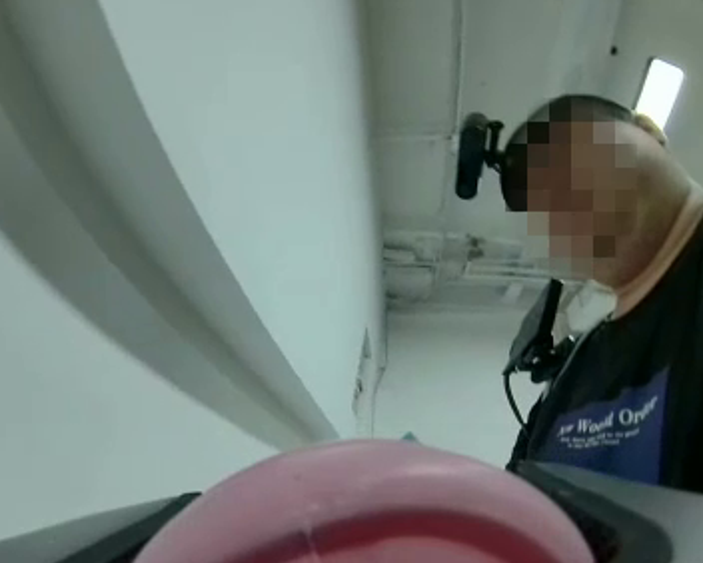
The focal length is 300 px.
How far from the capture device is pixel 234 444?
29.66 inches

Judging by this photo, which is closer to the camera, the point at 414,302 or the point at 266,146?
the point at 266,146

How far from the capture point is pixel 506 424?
220.0 centimetres

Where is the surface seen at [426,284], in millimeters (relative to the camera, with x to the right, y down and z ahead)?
(719, 21, 2845)

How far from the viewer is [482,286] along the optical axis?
9.549 feet

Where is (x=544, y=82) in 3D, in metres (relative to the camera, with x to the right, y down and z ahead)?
(1.198, -1.305, 1.581)

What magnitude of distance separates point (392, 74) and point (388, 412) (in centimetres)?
247.9

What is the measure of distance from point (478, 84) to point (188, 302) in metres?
2.06

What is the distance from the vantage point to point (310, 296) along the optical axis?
88.9 centimetres

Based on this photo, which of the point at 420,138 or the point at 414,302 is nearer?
the point at 420,138

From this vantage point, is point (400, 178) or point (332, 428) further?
point (400, 178)

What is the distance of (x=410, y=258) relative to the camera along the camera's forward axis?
8.477ft

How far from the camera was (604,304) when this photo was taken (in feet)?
7.28

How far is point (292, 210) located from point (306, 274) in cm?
19.6

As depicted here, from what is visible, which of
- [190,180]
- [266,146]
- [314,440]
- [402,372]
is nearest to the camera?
[190,180]

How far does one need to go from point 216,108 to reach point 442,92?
166.4 centimetres

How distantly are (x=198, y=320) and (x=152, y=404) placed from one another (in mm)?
214

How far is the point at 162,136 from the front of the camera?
32.2 centimetres

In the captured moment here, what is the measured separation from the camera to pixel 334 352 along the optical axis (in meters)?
1.19

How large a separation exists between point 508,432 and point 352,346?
5.636 feet

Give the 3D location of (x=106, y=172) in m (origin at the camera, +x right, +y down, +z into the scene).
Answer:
(-0.356, -0.171, 0.369)

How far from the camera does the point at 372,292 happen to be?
83.30 inches

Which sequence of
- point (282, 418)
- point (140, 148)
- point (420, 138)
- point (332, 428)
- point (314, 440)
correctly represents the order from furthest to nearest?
point (420, 138)
point (314, 440)
point (332, 428)
point (282, 418)
point (140, 148)
